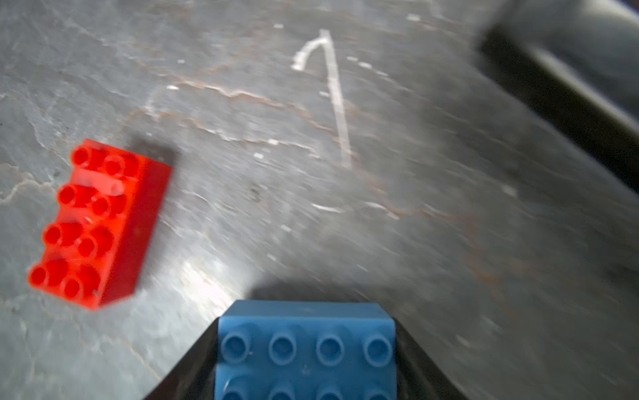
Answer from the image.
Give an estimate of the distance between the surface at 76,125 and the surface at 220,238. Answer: 10.2 cm
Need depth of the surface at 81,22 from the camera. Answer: 12.9 cm
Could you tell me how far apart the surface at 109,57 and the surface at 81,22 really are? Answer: 2.9 cm
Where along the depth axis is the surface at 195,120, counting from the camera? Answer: 11.8 cm
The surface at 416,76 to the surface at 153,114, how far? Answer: 13.8 cm
